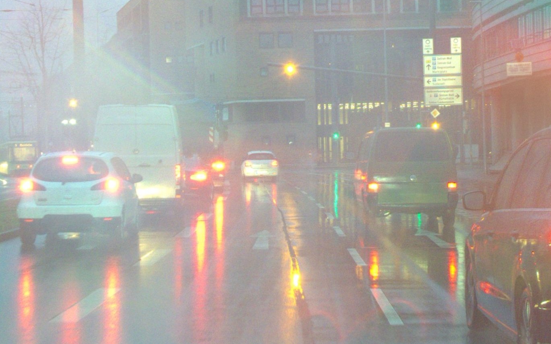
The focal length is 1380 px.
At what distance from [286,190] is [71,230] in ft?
144

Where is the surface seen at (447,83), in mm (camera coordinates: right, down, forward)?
(9855, -5056, 78963)

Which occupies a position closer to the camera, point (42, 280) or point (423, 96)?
point (42, 280)

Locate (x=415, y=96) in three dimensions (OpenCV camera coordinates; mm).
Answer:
(8037, -4294, 79286)

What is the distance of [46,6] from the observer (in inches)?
1418

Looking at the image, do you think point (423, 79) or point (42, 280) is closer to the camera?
point (42, 280)

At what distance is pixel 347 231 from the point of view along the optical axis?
7948 centimetres

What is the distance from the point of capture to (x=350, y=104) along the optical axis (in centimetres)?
7964

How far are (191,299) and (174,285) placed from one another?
460 mm

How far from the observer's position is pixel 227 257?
173 feet

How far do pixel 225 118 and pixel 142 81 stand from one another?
24639mm

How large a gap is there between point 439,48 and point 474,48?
79.1 inches

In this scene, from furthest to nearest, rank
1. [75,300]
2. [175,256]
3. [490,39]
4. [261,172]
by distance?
[490,39] → [261,172] → [175,256] → [75,300]

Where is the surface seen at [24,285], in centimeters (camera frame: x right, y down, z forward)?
(-396, 179, 2192)

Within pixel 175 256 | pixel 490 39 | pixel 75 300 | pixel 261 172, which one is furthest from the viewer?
pixel 490 39

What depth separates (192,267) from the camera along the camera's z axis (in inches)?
1150

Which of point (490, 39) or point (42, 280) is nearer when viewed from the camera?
point (42, 280)

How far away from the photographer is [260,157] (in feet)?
216

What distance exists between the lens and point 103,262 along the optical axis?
2221 cm

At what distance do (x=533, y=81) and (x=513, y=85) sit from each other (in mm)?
789

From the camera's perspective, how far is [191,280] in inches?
1153

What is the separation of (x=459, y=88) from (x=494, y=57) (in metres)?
2.65

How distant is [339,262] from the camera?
7946cm
